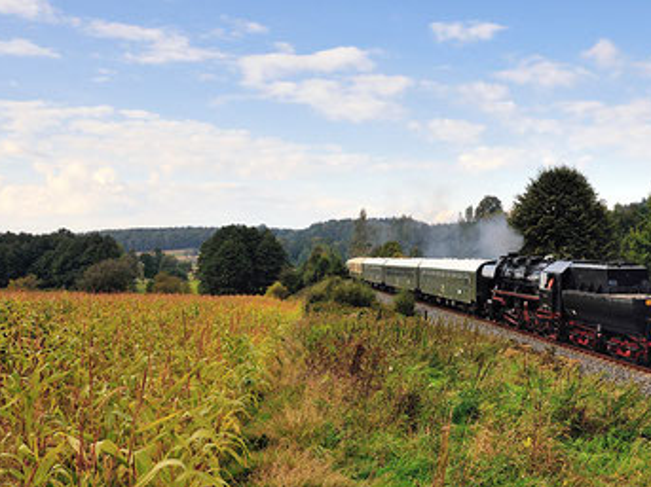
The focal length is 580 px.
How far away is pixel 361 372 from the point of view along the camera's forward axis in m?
10.8

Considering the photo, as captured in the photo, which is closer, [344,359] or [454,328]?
[344,359]

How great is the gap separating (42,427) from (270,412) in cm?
421

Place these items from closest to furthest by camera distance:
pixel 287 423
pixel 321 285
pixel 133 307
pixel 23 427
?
1. pixel 23 427
2. pixel 287 423
3. pixel 133 307
4. pixel 321 285

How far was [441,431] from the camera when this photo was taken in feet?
24.7

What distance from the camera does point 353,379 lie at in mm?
10070

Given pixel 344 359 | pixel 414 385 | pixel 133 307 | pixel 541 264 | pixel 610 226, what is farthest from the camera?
pixel 610 226

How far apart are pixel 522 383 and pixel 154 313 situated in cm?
932

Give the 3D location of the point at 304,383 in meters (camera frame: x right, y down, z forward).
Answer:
(-0.32, 2.40, 9.86)

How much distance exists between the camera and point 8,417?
469 centimetres

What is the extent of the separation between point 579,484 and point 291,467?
10.1ft

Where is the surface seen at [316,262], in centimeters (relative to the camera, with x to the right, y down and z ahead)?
(-87, 236, 6849)

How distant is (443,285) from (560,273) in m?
14.8

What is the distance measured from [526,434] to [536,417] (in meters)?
0.72

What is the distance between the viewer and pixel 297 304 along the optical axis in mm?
29447

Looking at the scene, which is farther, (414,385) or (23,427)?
(414,385)

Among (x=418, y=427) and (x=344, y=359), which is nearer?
(x=418, y=427)

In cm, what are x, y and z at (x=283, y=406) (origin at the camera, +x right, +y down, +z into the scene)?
(-58, 242, 858)

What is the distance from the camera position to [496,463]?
6.33m

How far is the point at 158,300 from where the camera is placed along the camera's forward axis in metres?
19.7

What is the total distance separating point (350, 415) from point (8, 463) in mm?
4494

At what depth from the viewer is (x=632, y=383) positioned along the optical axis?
34.3 ft

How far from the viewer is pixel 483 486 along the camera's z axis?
5933 mm
